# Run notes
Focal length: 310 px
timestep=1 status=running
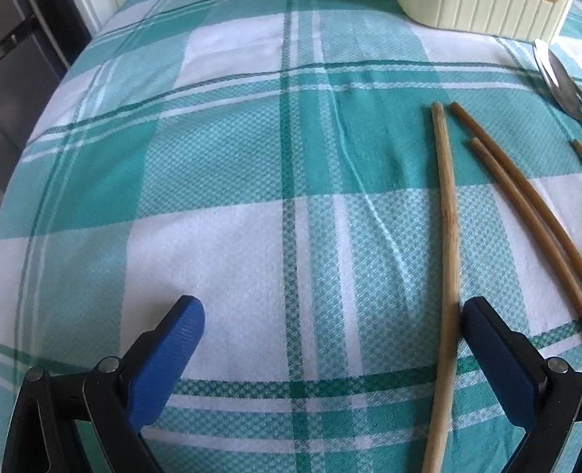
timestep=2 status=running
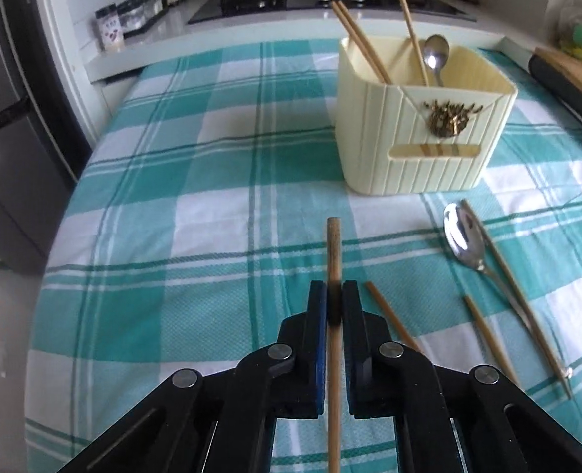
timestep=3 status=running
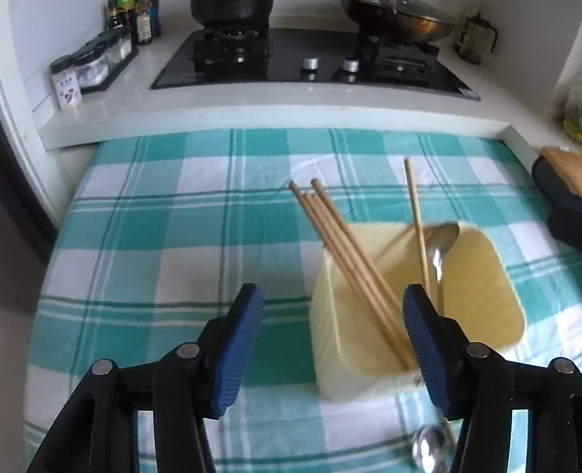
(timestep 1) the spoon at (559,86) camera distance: 13.0 cm
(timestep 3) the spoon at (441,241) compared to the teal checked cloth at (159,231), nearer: The spoon
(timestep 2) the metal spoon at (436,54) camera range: 27.2 cm
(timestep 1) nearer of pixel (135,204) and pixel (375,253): Pixel (375,253)
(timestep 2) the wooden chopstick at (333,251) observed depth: 14.0 cm
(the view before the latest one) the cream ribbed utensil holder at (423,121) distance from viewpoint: 22.7 cm
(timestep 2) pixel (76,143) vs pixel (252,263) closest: Pixel (252,263)
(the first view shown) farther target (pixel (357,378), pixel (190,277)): Pixel (190,277)
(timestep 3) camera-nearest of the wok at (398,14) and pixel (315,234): Pixel (315,234)
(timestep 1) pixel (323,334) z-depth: 11.1 cm
